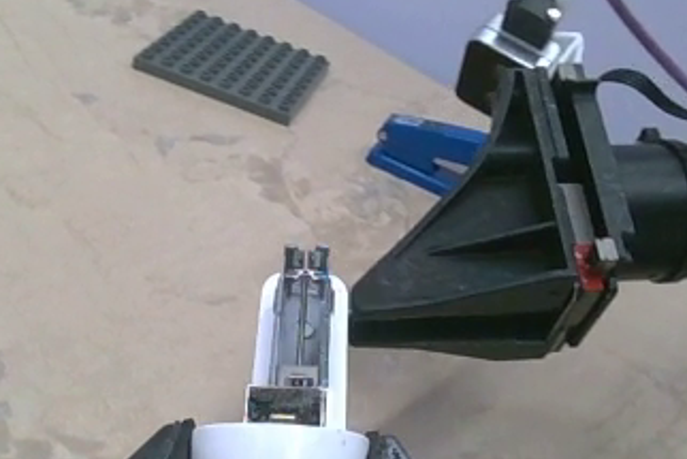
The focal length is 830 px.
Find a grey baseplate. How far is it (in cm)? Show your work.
Position in the image: (252, 71)
Edges: (160, 37), (310, 93)
Span in the image = sqrt((310 - 160)^2 + (93 - 37)^2) = 160 px
Real span ≈ 12.6 cm
Depth = focal length * real span / span in the image = 830 * 12.6 / 160 = 65.4 cm
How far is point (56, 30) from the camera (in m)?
0.641
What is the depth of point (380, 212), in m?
0.567
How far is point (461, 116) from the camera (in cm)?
73.3
